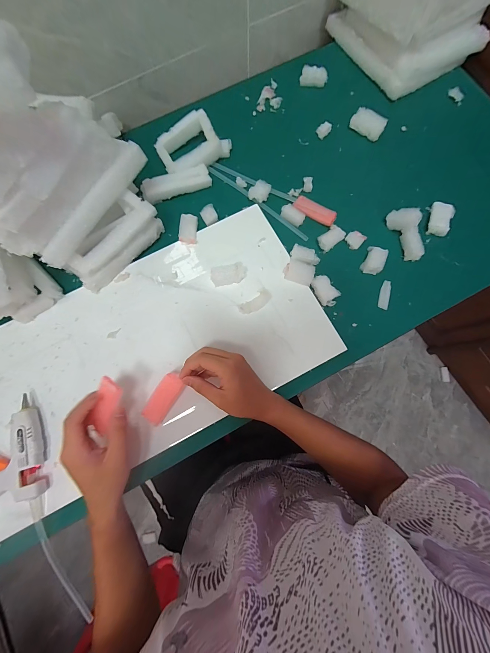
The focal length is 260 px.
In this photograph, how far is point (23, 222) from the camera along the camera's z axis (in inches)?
12.11

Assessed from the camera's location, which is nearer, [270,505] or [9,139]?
[9,139]

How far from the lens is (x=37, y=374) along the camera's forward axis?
40.3 cm

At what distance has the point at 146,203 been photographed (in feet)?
1.316

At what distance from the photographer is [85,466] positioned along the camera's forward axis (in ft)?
0.978

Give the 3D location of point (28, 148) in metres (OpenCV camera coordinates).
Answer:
(-0.232, -0.190, 0.279)

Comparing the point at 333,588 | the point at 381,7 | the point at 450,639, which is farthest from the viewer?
the point at 381,7

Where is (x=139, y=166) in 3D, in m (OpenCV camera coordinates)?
(-0.155, -0.235, 0.382)

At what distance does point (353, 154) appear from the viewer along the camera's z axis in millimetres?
492

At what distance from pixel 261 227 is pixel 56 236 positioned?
306 mm

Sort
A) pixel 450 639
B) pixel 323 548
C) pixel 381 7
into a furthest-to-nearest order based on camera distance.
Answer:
pixel 381 7 > pixel 323 548 > pixel 450 639

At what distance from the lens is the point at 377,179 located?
18.87 inches

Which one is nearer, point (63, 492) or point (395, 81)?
point (63, 492)

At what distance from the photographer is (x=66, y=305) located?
0.427 metres

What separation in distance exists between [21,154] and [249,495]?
1.569 ft

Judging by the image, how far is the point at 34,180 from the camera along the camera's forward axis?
0.298 meters

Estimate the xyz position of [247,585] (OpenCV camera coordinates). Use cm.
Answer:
(0.2, 21.4, 21.5)

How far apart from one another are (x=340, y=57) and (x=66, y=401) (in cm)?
82.1

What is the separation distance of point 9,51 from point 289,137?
0.417 metres

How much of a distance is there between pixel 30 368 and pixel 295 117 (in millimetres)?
649

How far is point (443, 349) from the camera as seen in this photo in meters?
1.041

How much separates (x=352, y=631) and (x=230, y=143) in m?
0.644

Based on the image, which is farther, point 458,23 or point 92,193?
point 458,23
